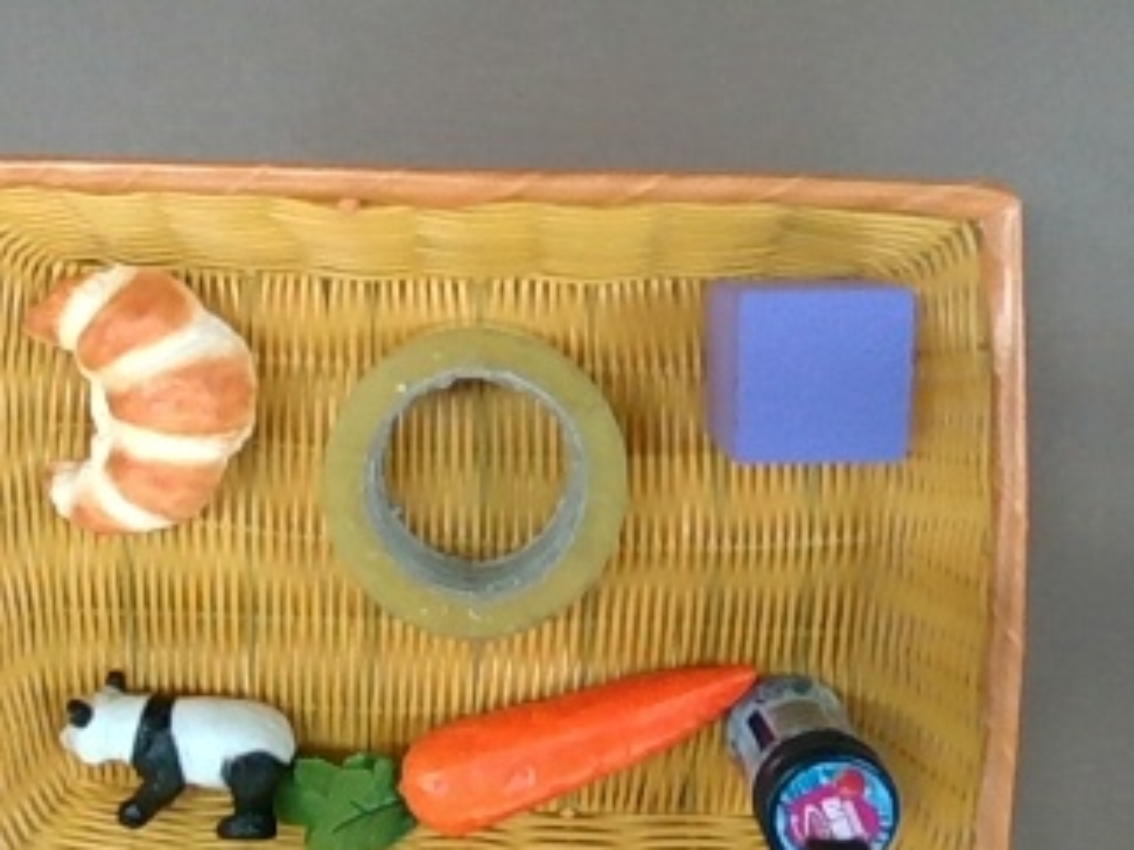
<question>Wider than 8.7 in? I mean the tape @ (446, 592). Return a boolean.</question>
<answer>false</answer>
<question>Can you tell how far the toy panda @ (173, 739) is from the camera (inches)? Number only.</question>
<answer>20.4</answer>
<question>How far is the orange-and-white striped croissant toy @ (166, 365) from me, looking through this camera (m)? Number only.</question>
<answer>0.483</answer>
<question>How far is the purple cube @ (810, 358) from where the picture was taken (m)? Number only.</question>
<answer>0.467</answer>
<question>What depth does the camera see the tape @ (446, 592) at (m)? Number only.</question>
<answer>0.493</answer>
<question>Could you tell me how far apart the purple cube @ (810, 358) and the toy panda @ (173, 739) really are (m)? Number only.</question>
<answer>0.276</answer>
